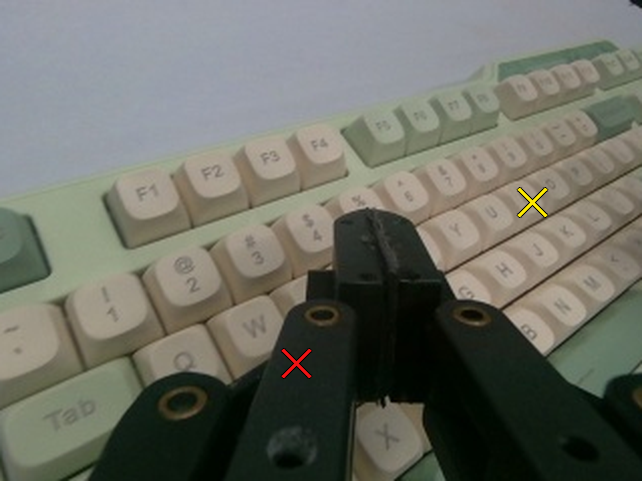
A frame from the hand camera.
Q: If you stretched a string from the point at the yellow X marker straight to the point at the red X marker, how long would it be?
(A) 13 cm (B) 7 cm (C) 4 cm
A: A
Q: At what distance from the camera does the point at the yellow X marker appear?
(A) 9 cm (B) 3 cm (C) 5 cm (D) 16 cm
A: D
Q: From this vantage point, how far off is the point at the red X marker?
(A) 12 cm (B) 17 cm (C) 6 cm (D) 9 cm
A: C
